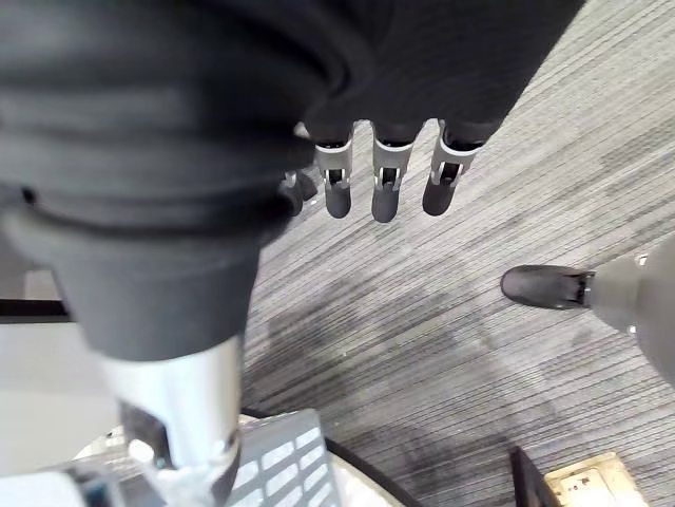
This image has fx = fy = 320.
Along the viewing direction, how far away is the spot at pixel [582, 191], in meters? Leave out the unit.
0.533

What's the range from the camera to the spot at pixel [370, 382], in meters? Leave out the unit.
0.627

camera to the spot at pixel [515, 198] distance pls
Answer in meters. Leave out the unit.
0.572

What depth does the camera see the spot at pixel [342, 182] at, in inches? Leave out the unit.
7.0

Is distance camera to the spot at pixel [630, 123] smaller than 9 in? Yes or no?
No.

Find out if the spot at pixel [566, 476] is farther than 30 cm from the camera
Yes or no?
Yes.

